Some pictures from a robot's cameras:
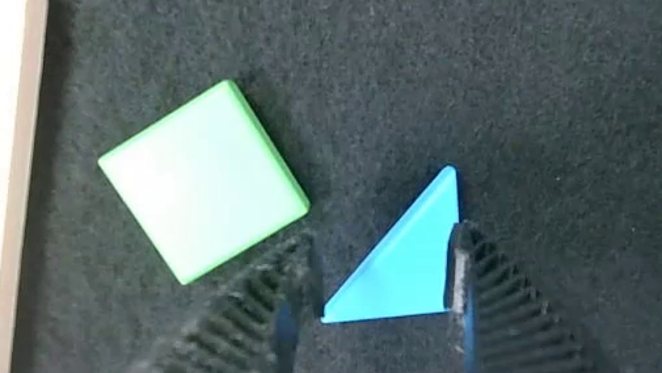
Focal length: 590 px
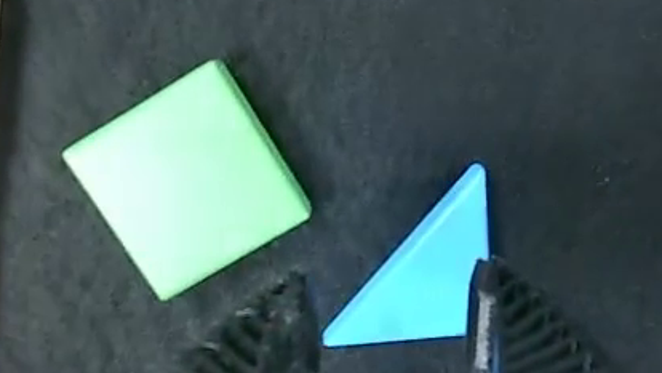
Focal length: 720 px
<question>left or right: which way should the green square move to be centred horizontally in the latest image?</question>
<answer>Right.</answer>
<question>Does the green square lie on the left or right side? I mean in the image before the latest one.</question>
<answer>Left.</answer>
